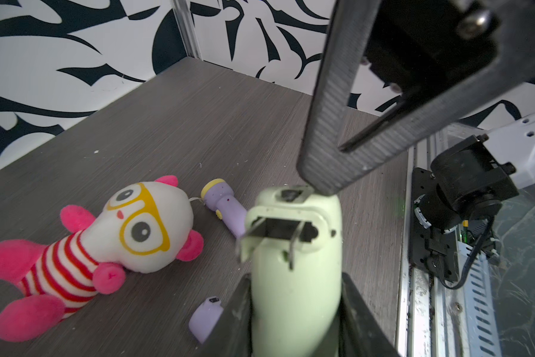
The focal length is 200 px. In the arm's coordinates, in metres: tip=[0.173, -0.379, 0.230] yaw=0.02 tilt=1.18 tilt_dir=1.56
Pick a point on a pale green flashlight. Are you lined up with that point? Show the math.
Pale green flashlight: pixel (295, 279)
Where the gripper would land, going straight down: (292, 285)
Error right in the image ≈ -0.001 m
Error up in the image ≈ -0.006 m, after correcting for the viewing angle (in raw pixels, the point is above the landing spot)
Image right, in the arm's axes = (cos(yaw), sin(yaw)) = (cos(0.02), sin(0.02)) = (1.000, 0.020)
Image up, in the arm's axes = (-sin(yaw), cos(yaw)) = (-0.020, 1.000)
Move = error right * image right + error up * image up = -0.001 * (1.000, 0.020) + (-0.006) * (-0.020, 1.000) = (-0.001, -0.006) m
Goal = tip + move = (0.173, -0.379) + (-0.001, -0.006) = (0.172, -0.385) m
Distance to move = sqrt((-0.001)^2 + (-0.006)^2) = 0.006 m
Lined up (within 0.02 m)? 0.006 < 0.02, so yes
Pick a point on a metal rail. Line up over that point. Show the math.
Metal rail: pixel (415, 279)
Where the gripper would land, going straight down: (292, 285)
Error right in the image ≈ 0.203 m
Error up in the image ≈ 0.060 m
Image right, in the arm's axes = (cos(yaw), sin(yaw)) = (cos(0.02), sin(0.02)) = (1.000, 0.020)
Image up, in the arm's axes = (-sin(yaw), cos(yaw)) = (-0.020, 1.000)
Move = error right * image right + error up * image up = 0.203 * (1.000, 0.020) + 0.060 * (-0.020, 1.000) = (0.202, 0.064) m
Goal = tip + move = (0.173, -0.379) + (0.202, 0.064) = (0.375, -0.315) m
Distance to move = sqrt(0.202^2 + 0.064^2) = 0.212 m
Already lined up (within 0.02 m)? 0.212 >= 0.02, so no
